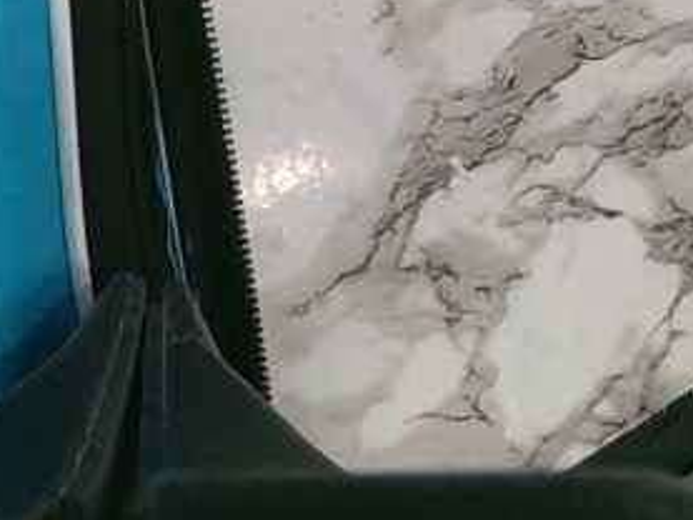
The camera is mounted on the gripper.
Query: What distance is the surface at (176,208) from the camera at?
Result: I'd estimate 15.8 centimeters.
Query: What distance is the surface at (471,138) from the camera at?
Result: I'd estimate 19.8 centimeters.
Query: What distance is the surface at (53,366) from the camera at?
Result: I'd estimate 10.4 centimeters.
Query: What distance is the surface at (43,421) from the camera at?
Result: I'd estimate 8.9 centimeters.
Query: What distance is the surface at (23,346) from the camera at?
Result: I'd estimate 14.2 centimeters.
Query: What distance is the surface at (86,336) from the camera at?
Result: I'd estimate 11.6 centimeters.
